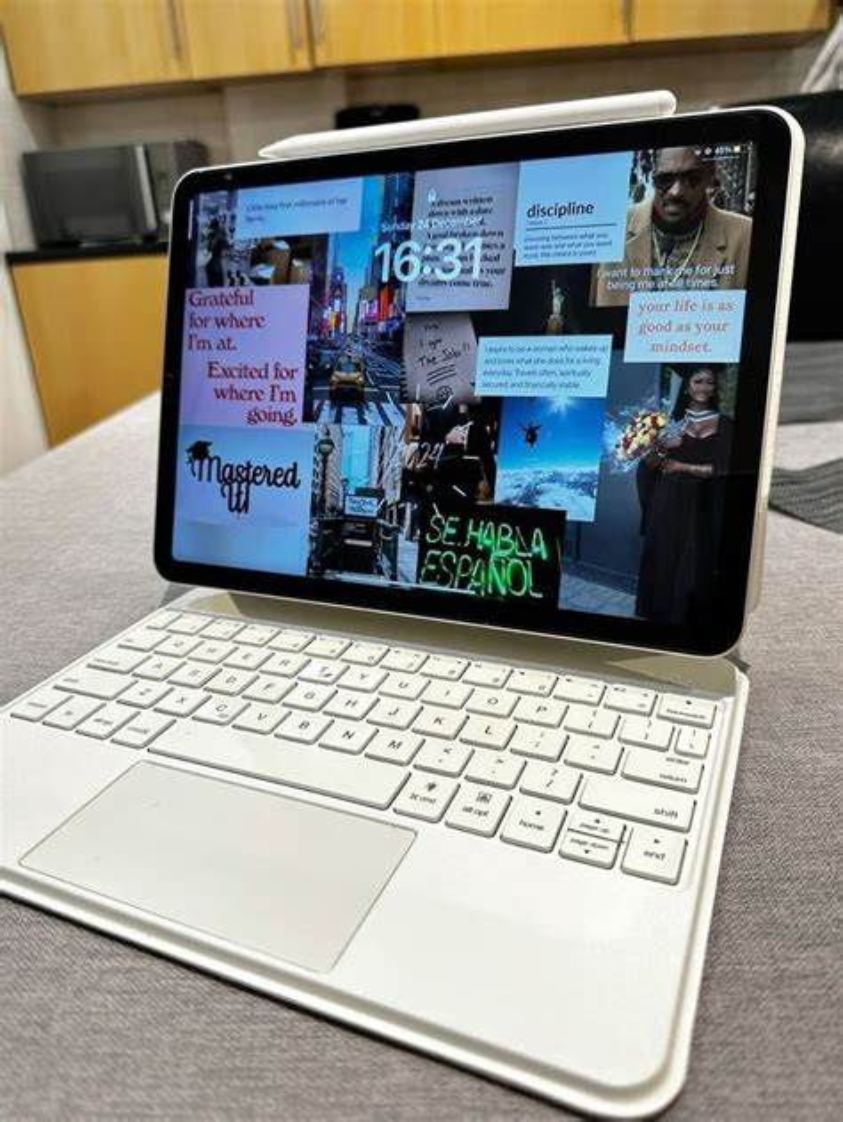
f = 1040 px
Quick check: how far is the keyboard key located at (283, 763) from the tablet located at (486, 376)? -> Around 16.8 centimeters, point to point.
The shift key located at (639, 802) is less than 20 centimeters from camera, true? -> no
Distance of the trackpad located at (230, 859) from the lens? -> Roughly 30.3 centimeters.
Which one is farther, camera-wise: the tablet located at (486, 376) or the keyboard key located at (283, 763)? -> The tablet is more distant.
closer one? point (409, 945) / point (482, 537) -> That would be point (409, 945).
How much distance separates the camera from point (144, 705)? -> Looks like 37.7 centimeters.
